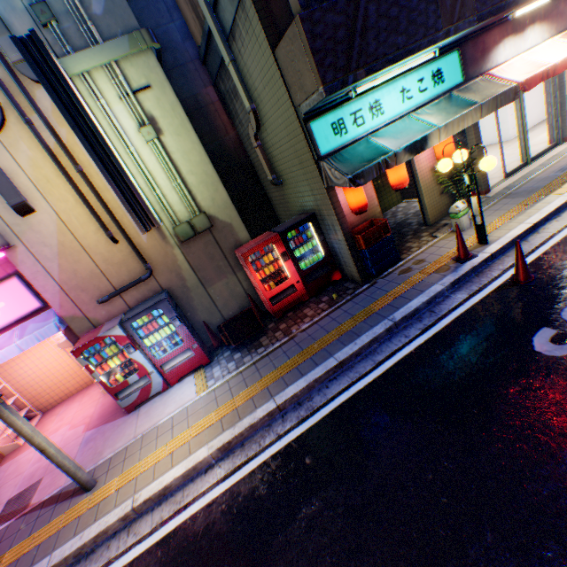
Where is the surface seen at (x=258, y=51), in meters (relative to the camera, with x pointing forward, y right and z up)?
(5.95, -0.53, 4.86)

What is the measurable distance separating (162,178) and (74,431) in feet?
22.8

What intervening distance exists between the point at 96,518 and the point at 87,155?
704 centimetres

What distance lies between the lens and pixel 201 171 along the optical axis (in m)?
7.18

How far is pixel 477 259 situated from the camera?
6.19m

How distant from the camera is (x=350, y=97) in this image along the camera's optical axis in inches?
222

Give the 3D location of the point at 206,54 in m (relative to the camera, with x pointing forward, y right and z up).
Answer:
(8.27, -2.23, 6.68)

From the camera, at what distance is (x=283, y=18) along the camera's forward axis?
5.63 meters

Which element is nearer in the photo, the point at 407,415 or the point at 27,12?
the point at 407,415

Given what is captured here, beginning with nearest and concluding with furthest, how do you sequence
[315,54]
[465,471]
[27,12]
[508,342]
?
[465,471]
[508,342]
[315,54]
[27,12]

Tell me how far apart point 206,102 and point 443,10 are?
6.68 meters

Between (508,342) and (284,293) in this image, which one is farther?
(284,293)

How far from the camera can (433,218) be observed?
8688 millimetres

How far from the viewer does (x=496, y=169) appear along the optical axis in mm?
10305

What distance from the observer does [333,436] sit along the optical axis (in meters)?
4.31

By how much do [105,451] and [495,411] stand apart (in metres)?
7.29

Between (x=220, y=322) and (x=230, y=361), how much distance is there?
4.91ft

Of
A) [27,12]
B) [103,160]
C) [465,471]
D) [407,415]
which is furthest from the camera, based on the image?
[27,12]

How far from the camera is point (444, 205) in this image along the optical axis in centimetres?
872

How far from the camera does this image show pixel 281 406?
511 cm

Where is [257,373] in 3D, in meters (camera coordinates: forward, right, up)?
(6.13, -0.57, -1.95)

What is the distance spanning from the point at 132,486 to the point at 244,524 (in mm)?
2424

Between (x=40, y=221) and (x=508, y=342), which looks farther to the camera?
(x=40, y=221)
